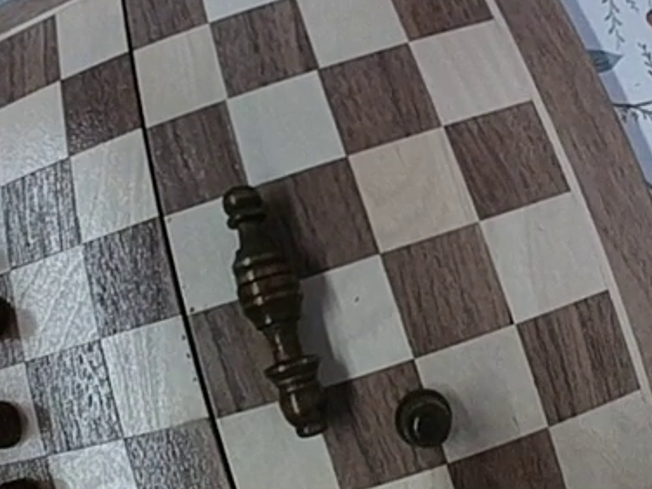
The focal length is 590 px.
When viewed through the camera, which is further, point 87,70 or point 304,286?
point 87,70

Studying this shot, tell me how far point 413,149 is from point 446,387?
0.224 ft

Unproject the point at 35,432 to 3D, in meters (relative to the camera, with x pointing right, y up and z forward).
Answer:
(-0.092, -0.060, 0.165)

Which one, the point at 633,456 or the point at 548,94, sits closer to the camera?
the point at 633,456

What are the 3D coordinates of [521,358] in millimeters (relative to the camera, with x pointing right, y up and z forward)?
(53, -31, 155)

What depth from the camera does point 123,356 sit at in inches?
6.56

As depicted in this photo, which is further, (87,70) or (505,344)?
(87,70)

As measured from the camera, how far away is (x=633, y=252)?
157 mm

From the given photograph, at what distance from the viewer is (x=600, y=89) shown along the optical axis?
6.59 inches

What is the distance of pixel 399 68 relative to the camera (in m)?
0.175

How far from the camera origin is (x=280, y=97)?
0.177 meters

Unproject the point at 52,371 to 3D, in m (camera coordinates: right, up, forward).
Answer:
(-0.085, -0.040, 0.169)

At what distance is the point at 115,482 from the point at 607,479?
14.2 centimetres

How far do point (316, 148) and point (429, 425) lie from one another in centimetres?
8.5

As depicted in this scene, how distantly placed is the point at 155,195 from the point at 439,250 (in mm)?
86

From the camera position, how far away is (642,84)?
191 millimetres

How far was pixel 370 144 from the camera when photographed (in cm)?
17.1

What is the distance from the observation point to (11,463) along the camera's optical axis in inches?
6.47

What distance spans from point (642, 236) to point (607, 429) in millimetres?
57

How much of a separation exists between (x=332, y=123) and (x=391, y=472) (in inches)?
3.99

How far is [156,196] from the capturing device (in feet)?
0.576
